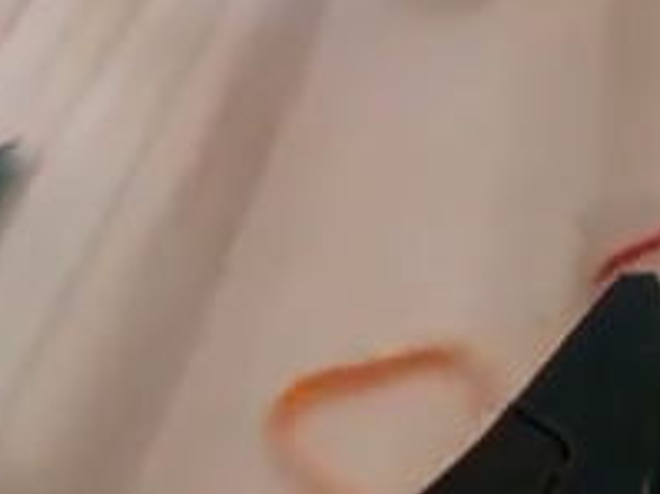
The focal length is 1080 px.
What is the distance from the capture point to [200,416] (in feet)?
1.016

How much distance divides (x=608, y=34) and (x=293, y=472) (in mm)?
187

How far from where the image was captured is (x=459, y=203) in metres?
0.334

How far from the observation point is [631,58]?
35.6cm

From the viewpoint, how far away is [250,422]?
302 millimetres

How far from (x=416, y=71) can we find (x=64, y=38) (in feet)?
0.529

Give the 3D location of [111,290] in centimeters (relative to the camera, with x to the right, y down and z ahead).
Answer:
(-6.4, 1.2, 35.5)

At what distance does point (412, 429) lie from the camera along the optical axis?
0.284m

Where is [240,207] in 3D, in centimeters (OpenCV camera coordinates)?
(-2.7, -1.4, 36.4)

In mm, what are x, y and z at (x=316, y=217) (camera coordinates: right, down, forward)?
(-3, -10, 349)

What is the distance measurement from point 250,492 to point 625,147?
15.0cm

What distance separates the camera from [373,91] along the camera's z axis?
385 millimetres

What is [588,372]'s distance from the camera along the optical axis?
0.081 metres

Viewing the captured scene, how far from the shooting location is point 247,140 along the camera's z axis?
0.386 meters

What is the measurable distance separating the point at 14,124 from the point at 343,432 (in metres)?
0.208

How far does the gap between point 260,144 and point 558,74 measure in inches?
4.16

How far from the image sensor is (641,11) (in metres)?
0.371

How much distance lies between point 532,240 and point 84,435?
0.440ft
